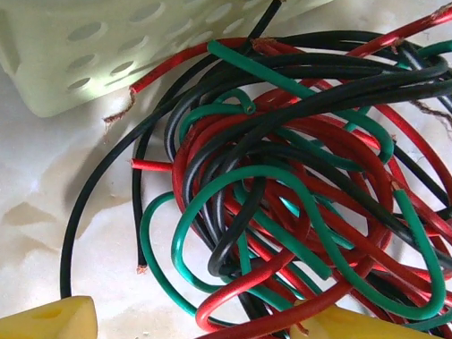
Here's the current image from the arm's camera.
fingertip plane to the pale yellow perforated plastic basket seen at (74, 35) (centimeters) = 1.0
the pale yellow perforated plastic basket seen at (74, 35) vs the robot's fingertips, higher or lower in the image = higher
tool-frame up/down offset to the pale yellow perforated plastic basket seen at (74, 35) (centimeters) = 6.9 up
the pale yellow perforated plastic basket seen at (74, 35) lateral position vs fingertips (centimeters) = 2.5 left
